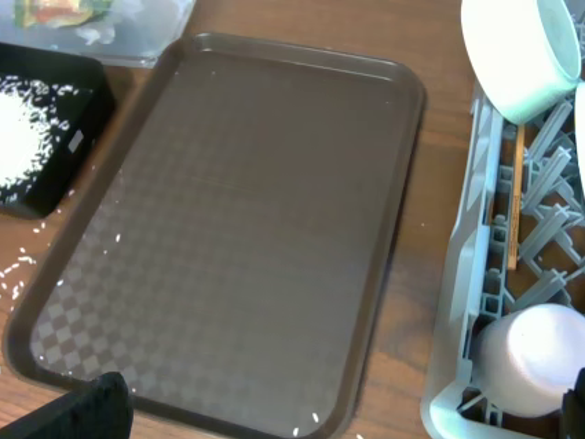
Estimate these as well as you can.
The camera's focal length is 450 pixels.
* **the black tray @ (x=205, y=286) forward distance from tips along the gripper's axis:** 27 centimeters.
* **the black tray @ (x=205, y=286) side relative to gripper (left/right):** Left.
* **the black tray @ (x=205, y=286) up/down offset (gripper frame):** 13 centimeters down.
